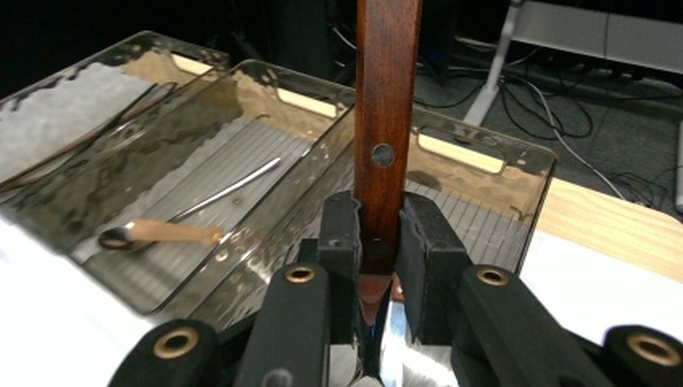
Query: Depth to the surface at (239, 242), please.
A) 0.24 meters
B) 0.12 meters
C) 1.01 meters
D) 0.49 meters
Result: A)
Query: Which is the far one, the surface at (421, 226) or the surface at (554, 108)?
A) the surface at (554, 108)
B) the surface at (421, 226)
Result: A)
Query: distance from camera to the surface at (677, 208)?
A) 0.53 meters
B) 2.44 meters
C) 0.25 meters
D) 1.14 meters
Result: D)
Query: Could you figure out which of the surface at (405, 29) and the surface at (263, 205) is farther away?
A) the surface at (405, 29)
B) the surface at (263, 205)
Result: B)
Query: Judging from the image, how far is the surface at (554, 108) from the surface at (677, 208)?
A) 0.85 meters
B) 0.58 meters
Result: B)
Query: Please tell me the depth of the surface at (174, 282) as seen from the camera.
A) 0.47 meters
B) 0.30 meters
C) 0.19 meters
Result: B)
